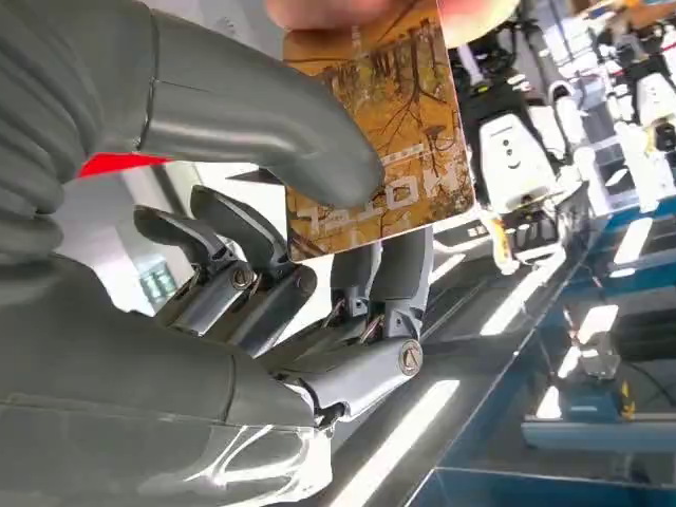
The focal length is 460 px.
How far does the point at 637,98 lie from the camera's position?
131.38 inches

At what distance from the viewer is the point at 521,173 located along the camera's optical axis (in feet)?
6.194

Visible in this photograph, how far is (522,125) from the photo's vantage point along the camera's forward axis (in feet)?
6.078

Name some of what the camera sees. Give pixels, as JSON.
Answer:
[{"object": "card", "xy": [382, 126]}]

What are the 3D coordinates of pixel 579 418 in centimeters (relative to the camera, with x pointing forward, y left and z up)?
(198.3, -110.4, -75.7)

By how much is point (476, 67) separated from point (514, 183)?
53.0 centimetres

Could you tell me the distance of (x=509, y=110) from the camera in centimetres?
188.4

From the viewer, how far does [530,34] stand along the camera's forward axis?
1.868 meters

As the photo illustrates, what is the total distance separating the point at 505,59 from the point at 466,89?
0.649ft

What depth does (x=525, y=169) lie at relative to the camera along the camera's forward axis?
1879 mm

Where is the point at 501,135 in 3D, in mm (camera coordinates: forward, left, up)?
(1877, -691, 497)

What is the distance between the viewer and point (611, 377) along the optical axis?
6.284 ft

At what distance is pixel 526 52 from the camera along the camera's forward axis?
1.908m
